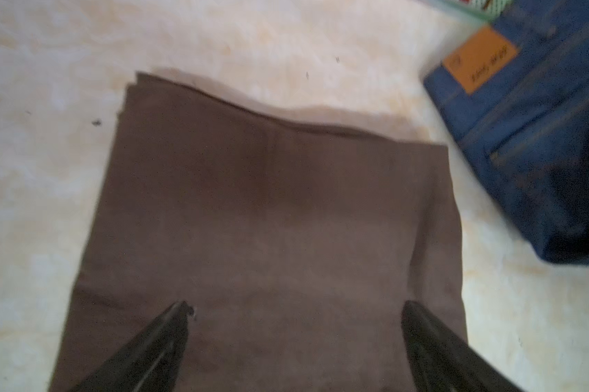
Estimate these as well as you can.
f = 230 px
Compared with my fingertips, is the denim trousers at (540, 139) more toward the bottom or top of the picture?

The denim trousers at (540, 139) is nearer the top of the picture than the fingertips.

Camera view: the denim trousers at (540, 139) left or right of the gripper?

Right.

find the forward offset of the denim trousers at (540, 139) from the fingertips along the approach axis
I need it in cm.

Close to 19.7cm.

